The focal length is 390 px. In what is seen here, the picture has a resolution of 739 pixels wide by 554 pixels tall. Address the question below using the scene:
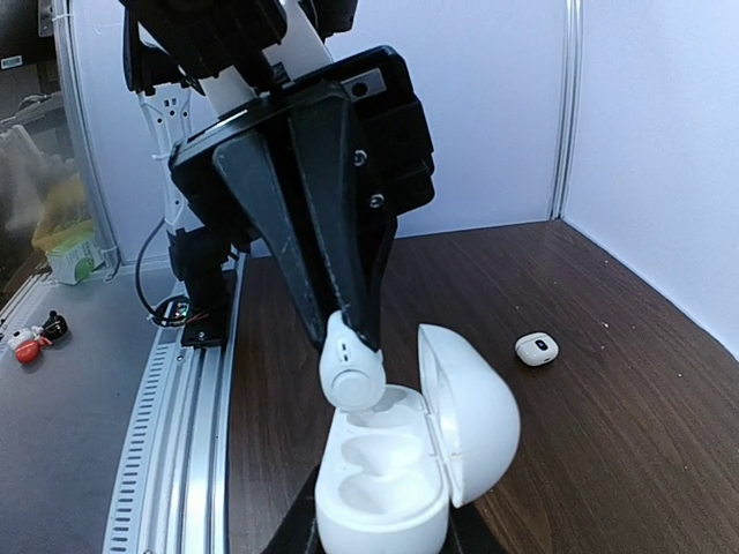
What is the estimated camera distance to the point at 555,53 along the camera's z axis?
0.707 metres

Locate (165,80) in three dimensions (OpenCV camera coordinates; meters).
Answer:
(-0.253, -0.235, 0.386)

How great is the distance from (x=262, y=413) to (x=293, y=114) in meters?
0.373

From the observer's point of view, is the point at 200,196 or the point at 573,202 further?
the point at 573,202

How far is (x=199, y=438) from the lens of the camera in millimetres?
375

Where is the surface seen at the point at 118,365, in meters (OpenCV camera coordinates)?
(-0.366, 0.129, 0.466)

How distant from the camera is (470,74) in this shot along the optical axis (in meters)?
0.700

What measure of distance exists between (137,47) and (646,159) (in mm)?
812

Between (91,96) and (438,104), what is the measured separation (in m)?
0.674

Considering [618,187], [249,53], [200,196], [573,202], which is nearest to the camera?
[249,53]

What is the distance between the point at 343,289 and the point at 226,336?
0.471 metres

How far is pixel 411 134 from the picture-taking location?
0.151 metres

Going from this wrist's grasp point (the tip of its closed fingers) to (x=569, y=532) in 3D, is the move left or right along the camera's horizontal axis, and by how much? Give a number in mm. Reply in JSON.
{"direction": "right", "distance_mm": 173}

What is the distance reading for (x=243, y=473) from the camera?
0.343 metres

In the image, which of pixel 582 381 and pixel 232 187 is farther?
pixel 582 381

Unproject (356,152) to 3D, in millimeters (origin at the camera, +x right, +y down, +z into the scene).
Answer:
(-6, -38, 118)

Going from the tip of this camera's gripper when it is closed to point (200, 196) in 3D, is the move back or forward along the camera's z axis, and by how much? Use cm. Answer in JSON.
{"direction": "forward", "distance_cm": 5.0}

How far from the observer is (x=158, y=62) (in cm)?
36.7

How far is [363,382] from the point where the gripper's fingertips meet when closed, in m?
0.029

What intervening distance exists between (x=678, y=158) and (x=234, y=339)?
2.529ft

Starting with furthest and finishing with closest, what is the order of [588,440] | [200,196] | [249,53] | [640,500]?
[588,440] > [640,500] > [200,196] > [249,53]

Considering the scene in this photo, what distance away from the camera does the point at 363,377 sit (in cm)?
9.2

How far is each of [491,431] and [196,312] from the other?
1.831 ft

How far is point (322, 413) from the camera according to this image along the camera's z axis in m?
0.412

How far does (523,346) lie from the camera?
46.0cm

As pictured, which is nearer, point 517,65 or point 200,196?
point 200,196

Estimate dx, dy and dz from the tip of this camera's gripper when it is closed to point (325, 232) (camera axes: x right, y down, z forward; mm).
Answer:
(-15, -66, 14)
